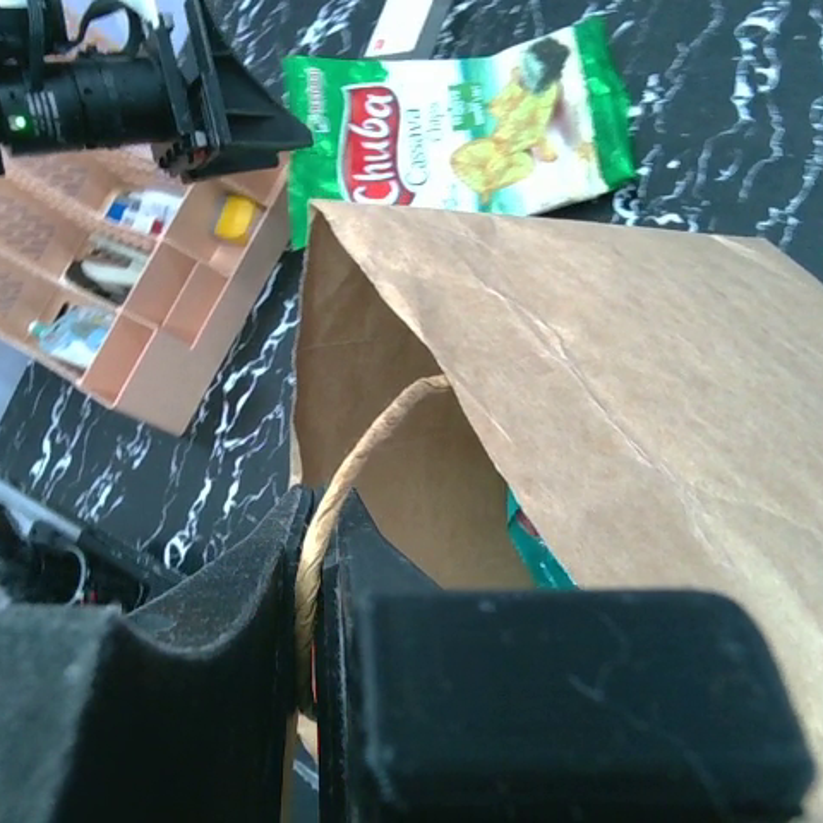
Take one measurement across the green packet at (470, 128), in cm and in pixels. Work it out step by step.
Physical size ≈ 27.2 cm
Edges: (294, 152), (629, 108)
Size in pixels = √((629 − 294)² + (152 − 108)²) = 338 px
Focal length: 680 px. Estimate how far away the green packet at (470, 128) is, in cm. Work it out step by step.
Distance from the camera = focal length × physical size / size in pixels = 680 × 27.2 / 338 = 54.7 cm
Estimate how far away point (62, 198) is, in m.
0.716
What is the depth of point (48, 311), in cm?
84.2
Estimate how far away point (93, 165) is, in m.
0.822
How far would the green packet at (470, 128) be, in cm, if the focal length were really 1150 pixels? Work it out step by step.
Distance from the camera = focal length × physical size / size in pixels = 1150 × 27.2 / 338 = 92.5 cm
